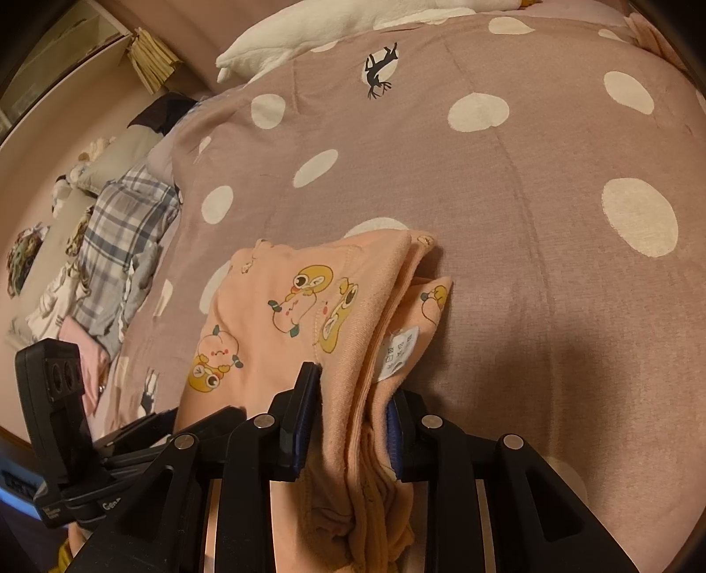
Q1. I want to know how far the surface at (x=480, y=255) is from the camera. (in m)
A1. The depth is 0.142 meters.

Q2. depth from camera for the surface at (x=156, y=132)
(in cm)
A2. Looks like 77.9 centimeters.

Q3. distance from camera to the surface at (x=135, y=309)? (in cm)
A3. The camera is 47.4 centimeters from the surface at (x=135, y=309).

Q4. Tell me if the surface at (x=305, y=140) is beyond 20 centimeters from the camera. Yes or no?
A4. Yes.

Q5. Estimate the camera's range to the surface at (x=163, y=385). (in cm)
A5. The depth is 26.3 centimeters.

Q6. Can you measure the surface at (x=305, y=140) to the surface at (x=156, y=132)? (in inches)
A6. It's about 40.3 inches.

